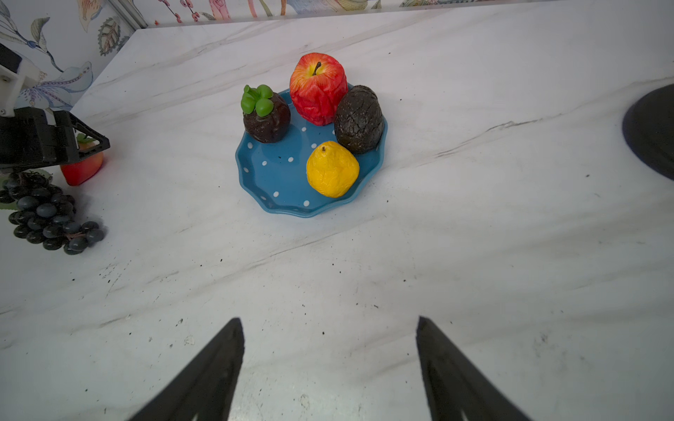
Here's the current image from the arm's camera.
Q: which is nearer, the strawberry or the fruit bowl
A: The fruit bowl.
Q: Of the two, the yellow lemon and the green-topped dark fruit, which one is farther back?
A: The green-topped dark fruit.
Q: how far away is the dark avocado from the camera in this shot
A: 247 millimetres.
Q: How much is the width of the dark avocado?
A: 53 millimetres.
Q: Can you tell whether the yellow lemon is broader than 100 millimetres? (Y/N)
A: N.
